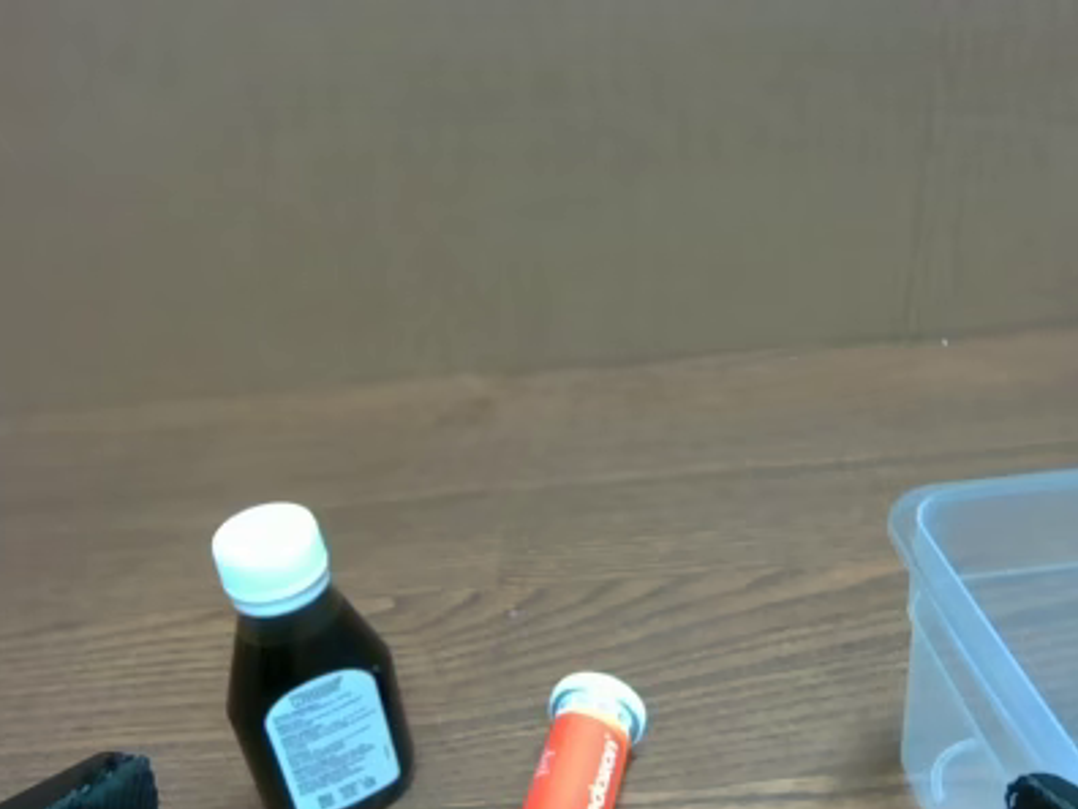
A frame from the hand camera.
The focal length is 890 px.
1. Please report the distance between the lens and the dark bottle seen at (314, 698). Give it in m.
The depth is 0.267 metres.
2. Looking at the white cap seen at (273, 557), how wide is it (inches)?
Looks like 1.2 inches.
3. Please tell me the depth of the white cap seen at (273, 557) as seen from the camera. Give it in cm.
Estimated at 25.1 centimetres.
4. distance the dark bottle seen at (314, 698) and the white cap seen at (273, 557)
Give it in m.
Approximately 0.047 metres.
